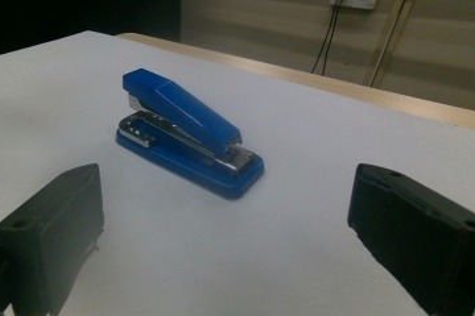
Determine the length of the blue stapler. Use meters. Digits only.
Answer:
0.132
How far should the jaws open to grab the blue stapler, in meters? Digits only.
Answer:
0.058
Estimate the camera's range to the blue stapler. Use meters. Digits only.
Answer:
0.235
